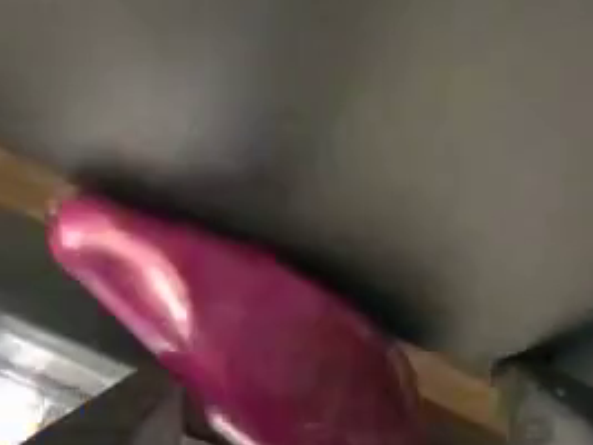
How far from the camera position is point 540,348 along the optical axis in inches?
4.31

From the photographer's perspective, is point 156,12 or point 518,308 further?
point 518,308

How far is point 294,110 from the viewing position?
0.079 metres

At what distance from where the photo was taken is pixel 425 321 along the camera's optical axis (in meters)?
0.112

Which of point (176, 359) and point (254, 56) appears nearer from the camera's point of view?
point (254, 56)

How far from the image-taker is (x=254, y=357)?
0.309ft

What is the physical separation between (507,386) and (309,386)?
2.9cm

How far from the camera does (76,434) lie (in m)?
0.077

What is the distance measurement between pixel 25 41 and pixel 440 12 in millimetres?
47

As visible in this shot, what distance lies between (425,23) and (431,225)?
32 millimetres

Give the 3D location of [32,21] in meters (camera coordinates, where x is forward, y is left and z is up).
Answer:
(0.078, 0.029, 0.022)

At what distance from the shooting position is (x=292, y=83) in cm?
7.5

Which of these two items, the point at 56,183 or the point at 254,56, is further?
the point at 56,183

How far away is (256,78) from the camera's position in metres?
0.076

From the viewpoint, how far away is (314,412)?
96 mm

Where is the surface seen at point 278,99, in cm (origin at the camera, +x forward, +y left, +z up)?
(7.8, 0.2, 1.3)

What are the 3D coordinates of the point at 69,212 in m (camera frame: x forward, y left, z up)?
(0.096, 0.030, 0.001)

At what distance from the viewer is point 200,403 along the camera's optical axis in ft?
0.329

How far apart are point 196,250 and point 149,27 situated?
0.031 meters

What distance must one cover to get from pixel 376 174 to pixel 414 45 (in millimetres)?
21

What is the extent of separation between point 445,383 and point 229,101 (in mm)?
66
